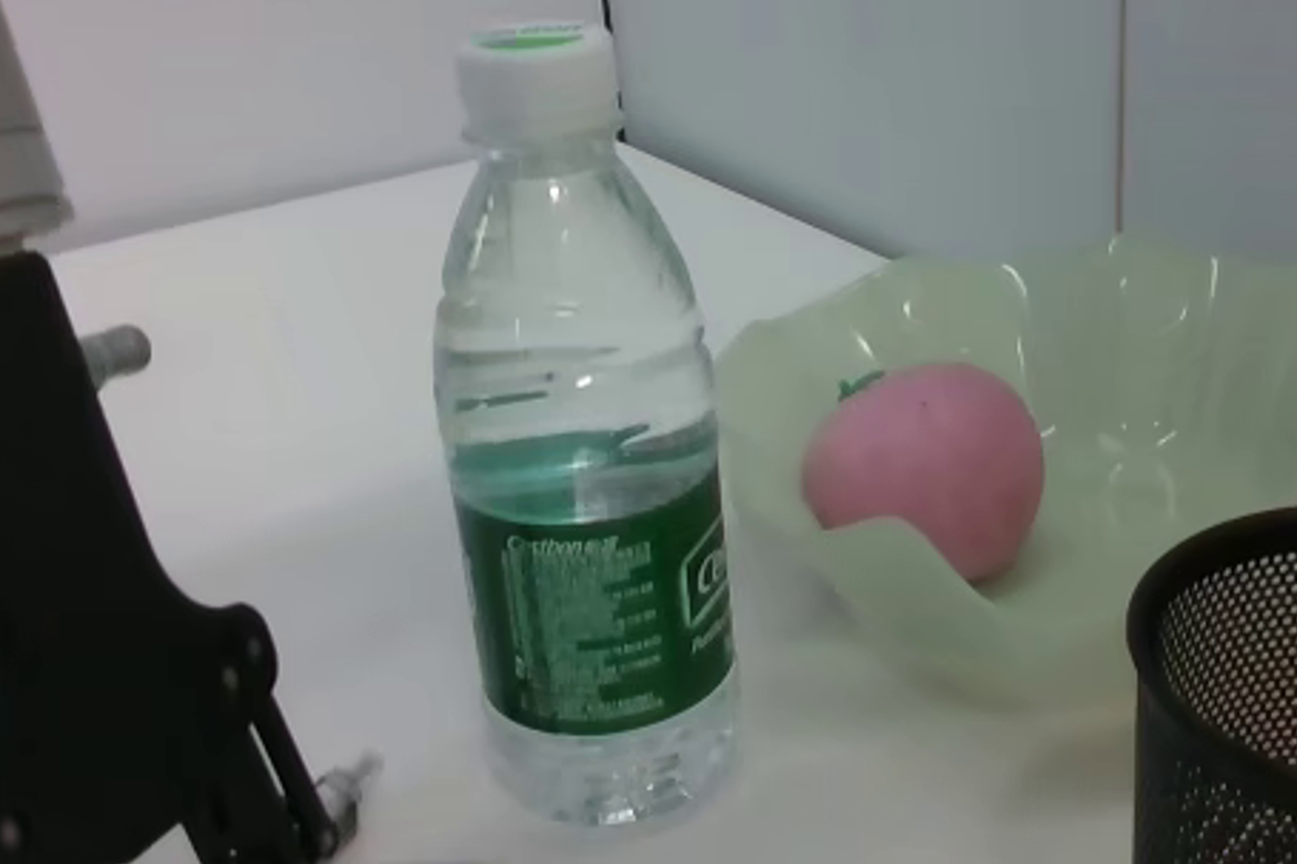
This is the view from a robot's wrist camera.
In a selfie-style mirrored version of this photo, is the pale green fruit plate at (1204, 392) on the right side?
no
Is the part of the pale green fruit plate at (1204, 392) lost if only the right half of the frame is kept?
no
